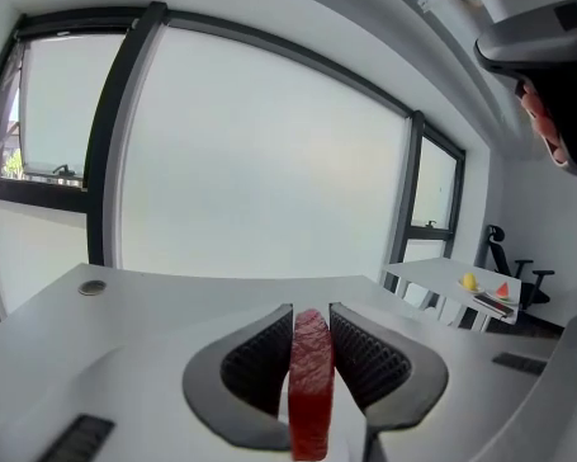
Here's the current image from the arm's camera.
Operator: the depth at the spot at pixel <349, 117>, in centimetres? Just the number.
Robot: 93.5
Operator: Report the point-to-point distance between the spot at pixel <349, 117> and the spot at pixel <332, 71>. Answer in centimetres. Just the number.
Robot: 26.9
Operator: In terms of distance to the camera, which is greater: the spot at pixel <170, 125> or the spot at pixel <349, 272>?
Robot: spot at pixel <349, 272>
Operator: If I'm looking through this camera, how far away is the spot at pixel <332, 71>, in centimetres? Just the number.
Robot: 78.4
